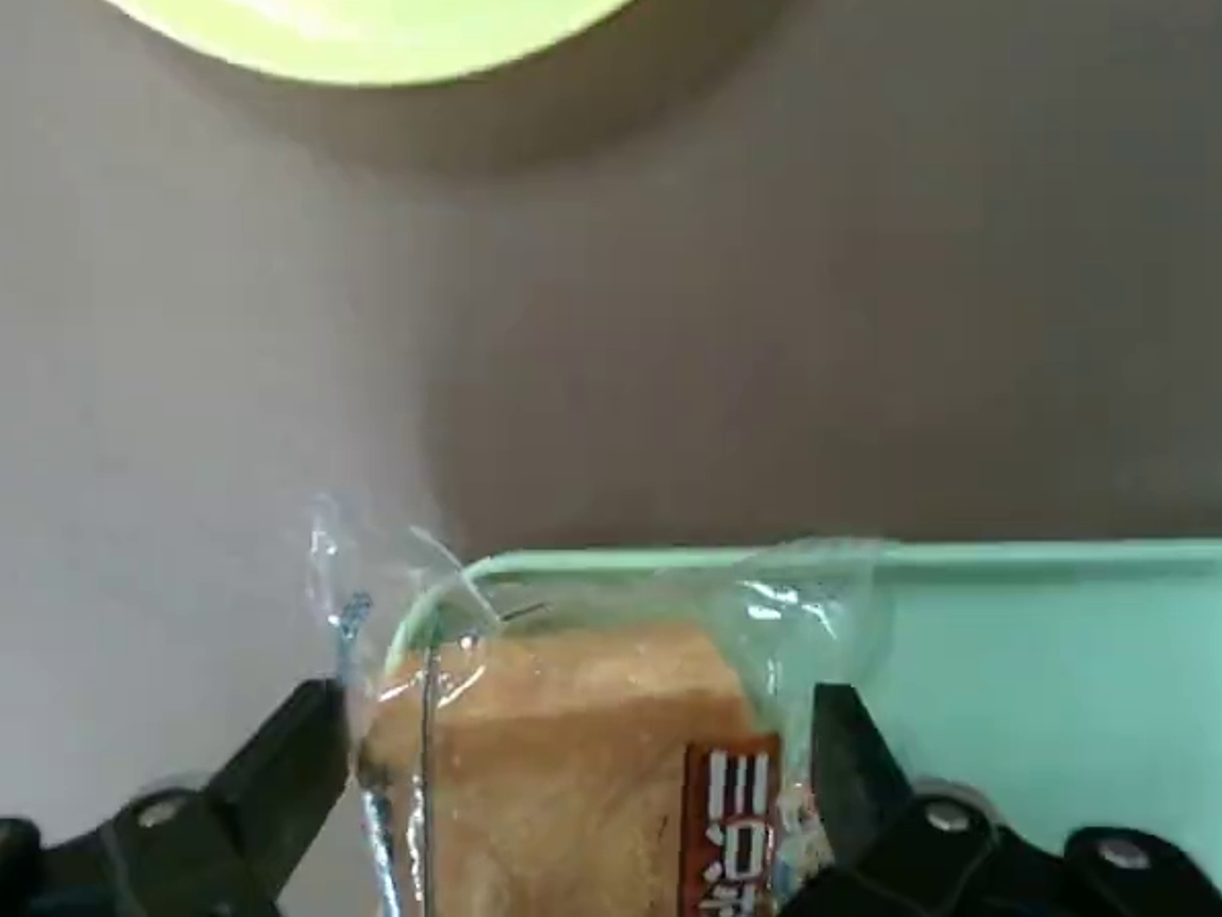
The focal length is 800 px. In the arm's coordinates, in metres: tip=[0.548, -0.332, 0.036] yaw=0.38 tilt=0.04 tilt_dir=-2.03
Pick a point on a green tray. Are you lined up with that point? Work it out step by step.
Green tray: pixel (1087, 682)
Going straight down, the gripper lands at: (582, 694)
Offset right in the picture ≈ 0.116 m
Offset up in the picture ≈ -0.014 m
Picture right, in the arm's axes = (cos(yaw), sin(yaw)) = (cos(0.38), sin(0.38)) = (0.929, 0.371)
Picture up, in the arm's axes = (-sin(yaw), cos(yaw)) = (-0.371, 0.929)
Move = offset right * picture right + offset up * picture up = 0.116 * (0.929, 0.371) + (-0.014) * (-0.371, 0.929) = (0.113, 0.030) m
Target = tip + move = (0.548, -0.332) + (0.113, 0.030) = (0.661, -0.302) m
Distance to move = sqrt(0.113^2 + 0.030^2) = 0.117 m
Lined up (within 0.02 m)? 0.117 >= 0.02, so no
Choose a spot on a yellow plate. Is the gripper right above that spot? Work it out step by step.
Yellow plate: pixel (368, 9)
Going straight down, the gripper lands at: (582, 694)
Offset right in the picture ≈ -0.046 m
Offset up in the picture ≈ 0.137 m
Picture right, in the arm's axes = (cos(yaw), sin(yaw)) = (cos(0.38), sin(0.38)) = (0.929, 0.371)
Picture up, in the arm's axes = (-sin(yaw), cos(yaw)) = (-0.371, 0.929)
Move = offset right * picture right + offset up * picture up = -0.046 * (0.929, 0.371) + 0.137 * (-0.371, 0.929) = (-0.094, 0.110) m
Target = tip + move = (0.548, -0.332) + (-0.094, 0.110) = (0.454, -0.222) m
Distance to move = sqrt((-0.094)^2 + 0.110^2) = 0.145 m
Lined up (within 0.02 m)? 0.145 >= 0.02, so no
